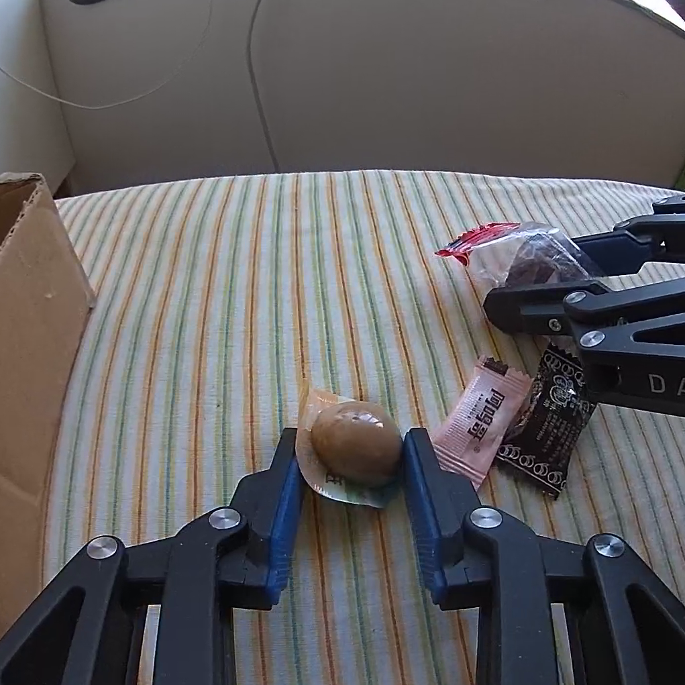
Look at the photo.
To back away from the black sachet at pixel (548, 433), should the gripper move toward the left or right side of the image?
A) right B) left
-> B) left
Seen from the camera, does reaching the packaged brown egg at pixel (357, 443) from its left put the hand between the pink sachet at pixel (484, 419) and the packaged brown egg at pixel (357, 443)?
A) yes B) no
-> B) no
Hit the pink sachet at pixel (484, 419) sideways toward the nearest side edge of the frame. Which way is that, left or right?
A) right B) left
-> A) right
